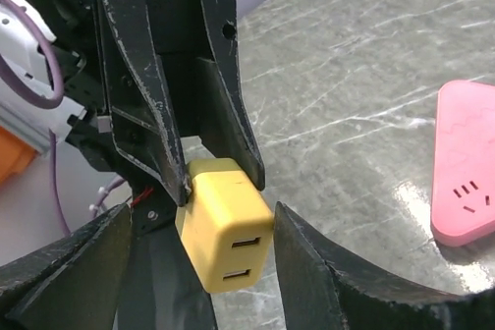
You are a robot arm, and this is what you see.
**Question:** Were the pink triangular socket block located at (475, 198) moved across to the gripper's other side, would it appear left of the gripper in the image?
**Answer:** yes

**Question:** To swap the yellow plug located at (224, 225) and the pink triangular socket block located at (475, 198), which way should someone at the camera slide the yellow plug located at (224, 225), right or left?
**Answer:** right

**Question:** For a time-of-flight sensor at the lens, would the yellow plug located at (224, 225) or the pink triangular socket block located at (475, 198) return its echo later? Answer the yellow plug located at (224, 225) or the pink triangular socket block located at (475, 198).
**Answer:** the pink triangular socket block

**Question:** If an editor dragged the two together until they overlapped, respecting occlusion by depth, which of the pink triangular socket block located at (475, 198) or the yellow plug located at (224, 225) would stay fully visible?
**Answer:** the yellow plug

